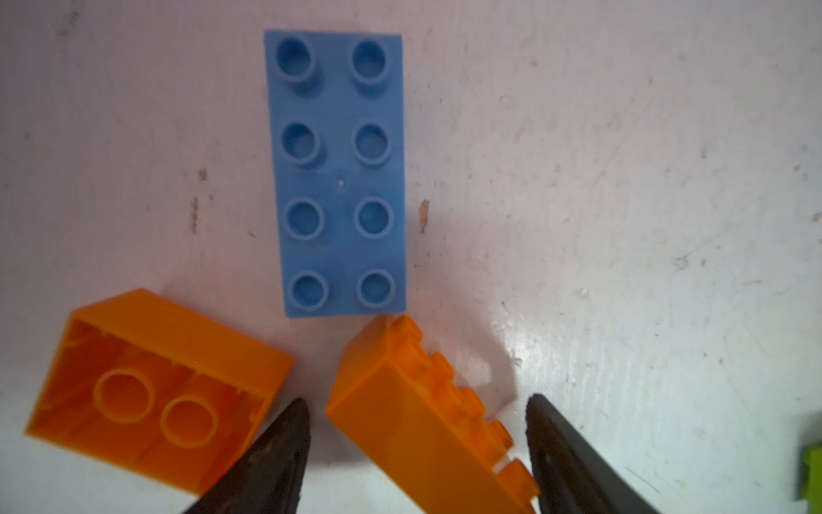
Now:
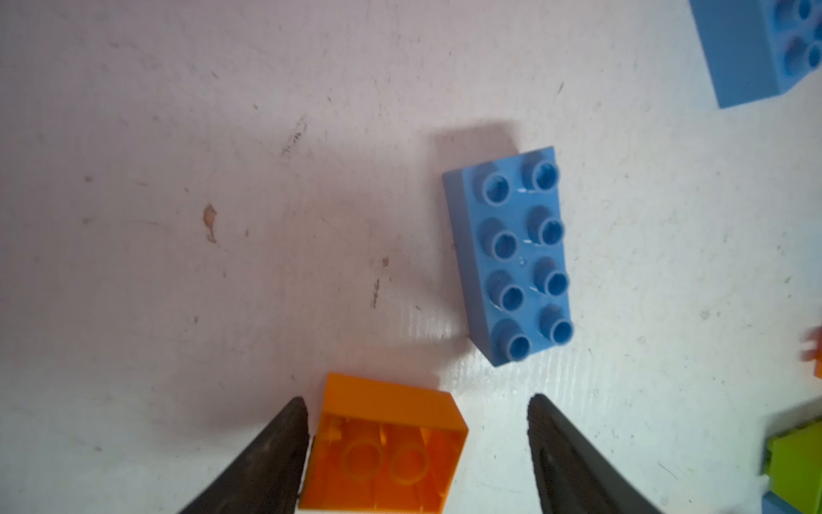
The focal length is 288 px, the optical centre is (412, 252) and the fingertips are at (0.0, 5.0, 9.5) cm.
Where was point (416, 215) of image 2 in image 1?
[239, 114]
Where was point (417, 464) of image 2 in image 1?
[201, 425]
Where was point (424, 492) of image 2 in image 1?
[206, 465]
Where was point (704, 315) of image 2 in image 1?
[679, 262]
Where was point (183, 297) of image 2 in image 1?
out of view
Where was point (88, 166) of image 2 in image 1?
out of view
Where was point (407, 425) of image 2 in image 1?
[185, 366]
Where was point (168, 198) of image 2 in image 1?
out of view
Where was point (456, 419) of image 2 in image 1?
[267, 382]
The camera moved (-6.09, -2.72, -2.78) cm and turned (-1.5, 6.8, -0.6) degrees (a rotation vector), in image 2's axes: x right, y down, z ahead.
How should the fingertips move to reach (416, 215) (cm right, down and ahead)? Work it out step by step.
In image 1: (239, 114)
Lens distortion: small
Without the rotation = (239, 114) rotated by (1.5, -6.8, 0.6) degrees = (187, 90)
Shift in x = 187 − 416 = -229 px
Pixels from centre = 187 − 412 = -225 px
Depth = (focal length × move right − pixels from centre × move ahead) ÷ shift = (288 × (-6.09) − (-225) × (-2.78)) ÷ (-229) = (-1753.92 − 625.5) ÷ (-229) = -2379.42 ÷ (-229) = 10.4 cm
Right of the camera = (x − centre x) × depth ÷ focal length = (416 − 412) × 10.4 ÷ 288 = 0.1 cm
Down from the camera = (y − centre y) × depth ÷ focal length = (215 − 252) × 10.4 ÷ 288 = -1.3 cm
Offset = (right, down, depth) − fingertips = (0.1, -1.3, 10.4) − (0.0, 5.0, 9.5) = (0.1, -6.3, 0.9) cm
Between the fingers? no
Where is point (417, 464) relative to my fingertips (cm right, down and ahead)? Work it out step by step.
In image 1: (201, 425)
Lens distortion: small
Without the rotation = (201, 425) rotated by (1.5, -6.8, 0.6) degrees = (145, 429)
Shift in x = 145 − 417 = -272 px
Pixels from centre = 145 − 412 = -267 px
Depth = (focal length × move right − pixels from centre × move ahead) ÷ shift = (288 × (-6.09) − (-267) × (-2.78)) ÷ (-272) = (-1753.92 − 742.26) ÷ (-272) = -2496.18 ÷ (-272) = 9.2 cm
Right of the camera ≈ 0.2 cm
Down from the camera ≈ 6.3 cm
Offset = (right, down, depth) − fingertips = (0.2, 6.3, 9.2) − (0.0, 5.0, 9.5) = (0.2, 1.3, -0.3) cm
Between the fingers? yes
